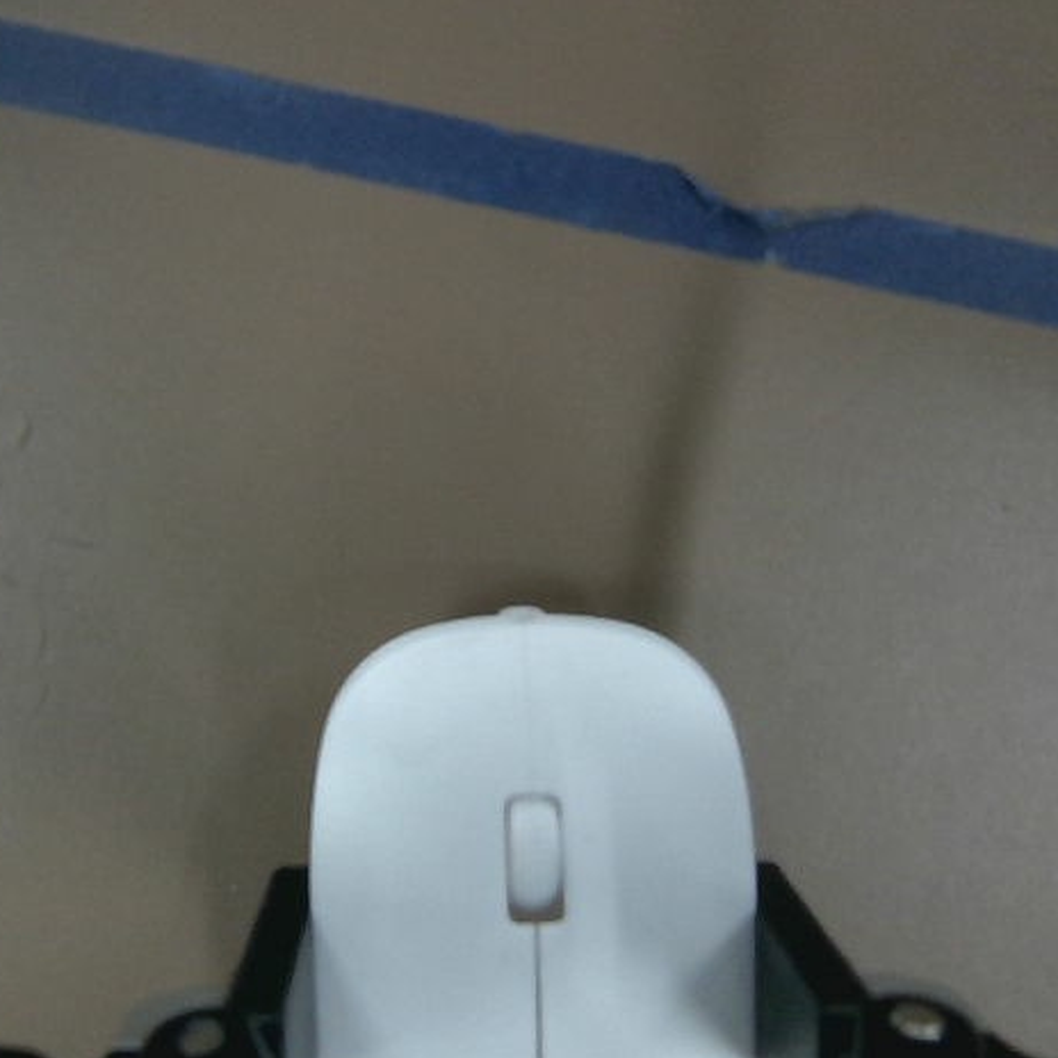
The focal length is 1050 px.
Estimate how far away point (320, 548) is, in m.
0.15
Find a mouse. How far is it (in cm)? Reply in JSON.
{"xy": [534, 856], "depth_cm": 12.9}
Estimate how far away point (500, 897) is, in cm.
12.9
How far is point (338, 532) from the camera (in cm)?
14.8
